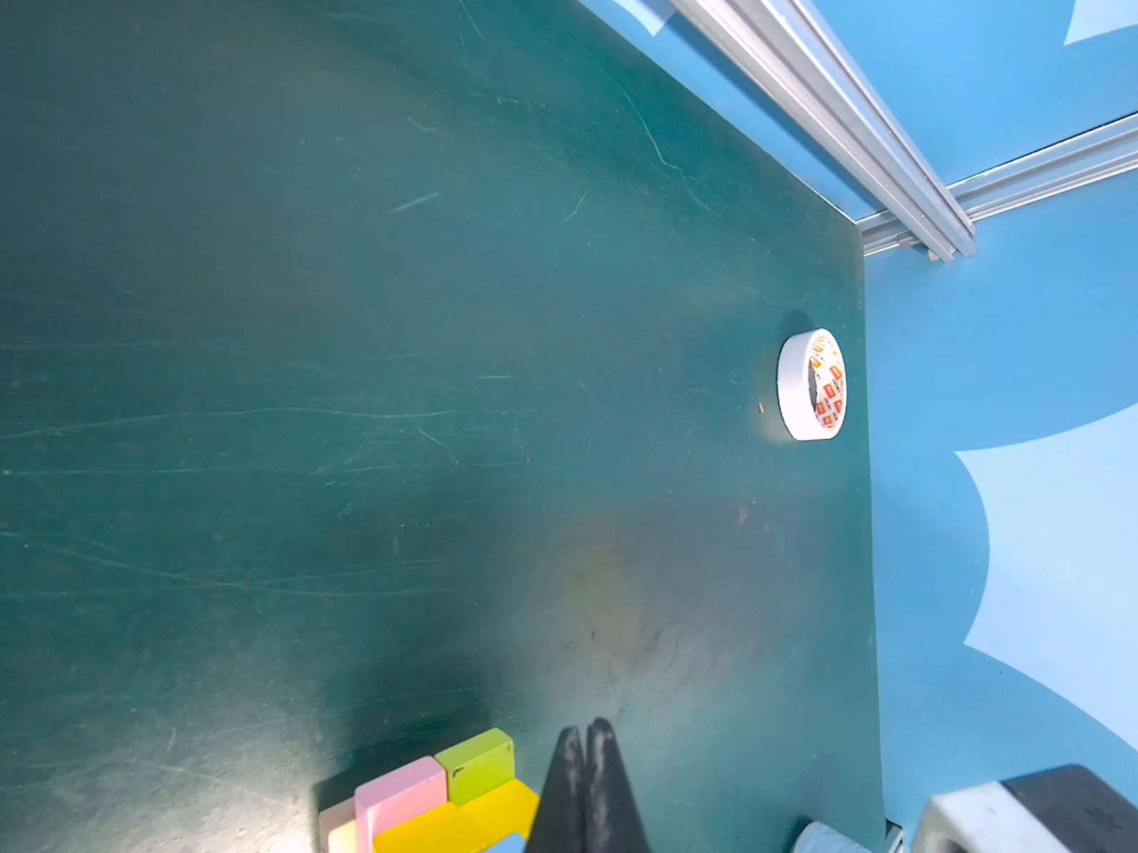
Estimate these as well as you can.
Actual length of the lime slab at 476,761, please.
0.028 metres
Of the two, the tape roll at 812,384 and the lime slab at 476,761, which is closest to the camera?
The lime slab
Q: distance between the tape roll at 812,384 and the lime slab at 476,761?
0.393 metres
